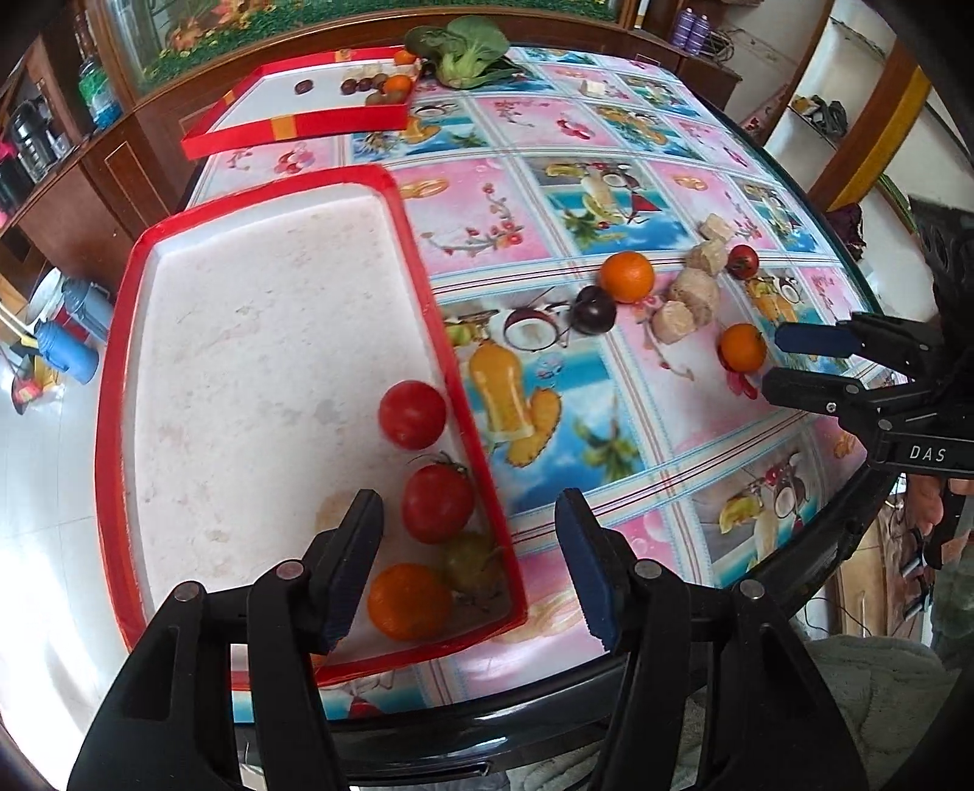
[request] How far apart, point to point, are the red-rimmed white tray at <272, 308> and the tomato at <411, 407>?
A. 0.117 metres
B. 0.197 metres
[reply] A
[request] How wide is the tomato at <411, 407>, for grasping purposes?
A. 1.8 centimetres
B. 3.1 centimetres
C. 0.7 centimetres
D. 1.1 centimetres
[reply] B
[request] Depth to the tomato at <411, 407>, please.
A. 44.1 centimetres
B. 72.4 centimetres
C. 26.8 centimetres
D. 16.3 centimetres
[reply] D
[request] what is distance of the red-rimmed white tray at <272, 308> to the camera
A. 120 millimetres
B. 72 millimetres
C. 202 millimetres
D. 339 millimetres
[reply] C
